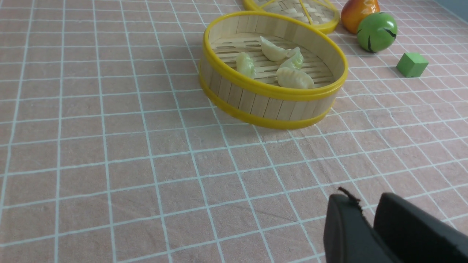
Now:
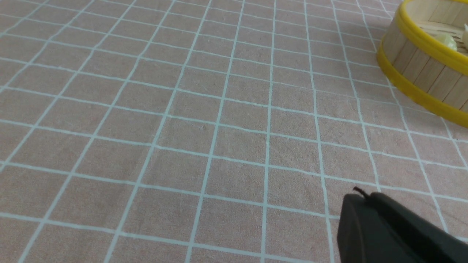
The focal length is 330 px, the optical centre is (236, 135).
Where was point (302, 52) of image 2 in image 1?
[131, 91]
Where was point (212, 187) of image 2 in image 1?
out of view
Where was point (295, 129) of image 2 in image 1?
[134, 178]
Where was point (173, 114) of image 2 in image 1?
[9, 204]
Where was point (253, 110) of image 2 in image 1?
[91, 172]
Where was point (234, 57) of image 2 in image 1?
[62, 117]
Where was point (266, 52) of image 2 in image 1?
[95, 101]
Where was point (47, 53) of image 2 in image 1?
out of view
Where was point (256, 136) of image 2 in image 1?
[97, 198]
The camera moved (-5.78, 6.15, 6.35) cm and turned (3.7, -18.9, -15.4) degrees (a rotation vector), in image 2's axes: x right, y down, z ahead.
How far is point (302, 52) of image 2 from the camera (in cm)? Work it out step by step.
Match in image 1: (131, 91)
Lens distortion: small
With the camera's turn undone = (131, 91) rotated by (-3.7, 18.9, 15.4) degrees = (254, 103)
Parallax in y = 103 - 52 = 51 px
Pixels from centre = 103 - 135 = -32 px
Depth = (focal length * move down - pixels from centre * move ahead) / parallax = (330 * 6.15 - (-32) * 6.35) / 51 = (2029.5 - (-203.2)) / 51 = 2232.7 / 51 = 43.8 cm
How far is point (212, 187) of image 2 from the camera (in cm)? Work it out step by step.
Match in image 1: out of view, so can't triangulate
Estimated depth: about 24.7 cm
